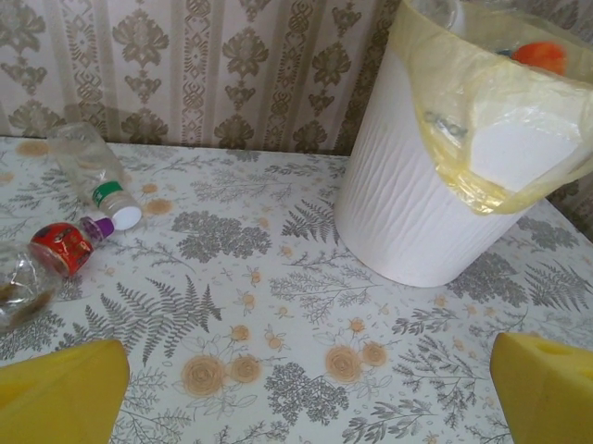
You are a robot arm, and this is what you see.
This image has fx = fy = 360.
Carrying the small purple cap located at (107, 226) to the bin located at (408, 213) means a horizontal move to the right in the frame.
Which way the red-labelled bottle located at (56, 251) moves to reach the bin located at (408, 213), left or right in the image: right.
